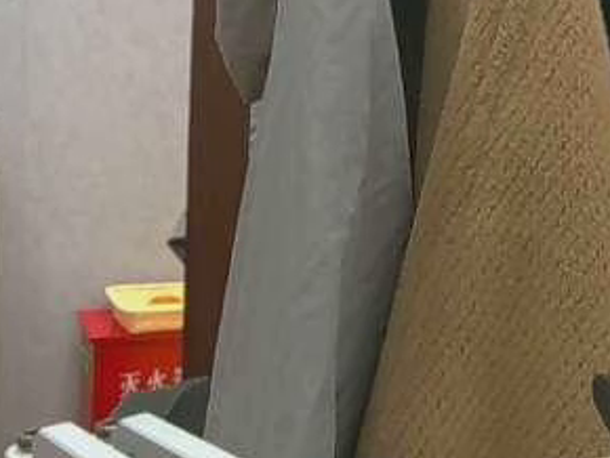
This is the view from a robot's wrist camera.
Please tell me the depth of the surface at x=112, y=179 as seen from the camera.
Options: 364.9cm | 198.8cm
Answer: 198.8cm
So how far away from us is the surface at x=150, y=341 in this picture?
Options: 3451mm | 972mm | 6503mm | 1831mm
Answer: 1831mm
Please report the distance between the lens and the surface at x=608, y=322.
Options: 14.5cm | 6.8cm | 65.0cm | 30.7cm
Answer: 30.7cm
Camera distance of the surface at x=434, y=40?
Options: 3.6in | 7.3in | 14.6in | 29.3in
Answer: 14.6in
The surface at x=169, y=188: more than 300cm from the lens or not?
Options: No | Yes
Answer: No
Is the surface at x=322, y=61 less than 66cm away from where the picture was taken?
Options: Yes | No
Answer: Yes
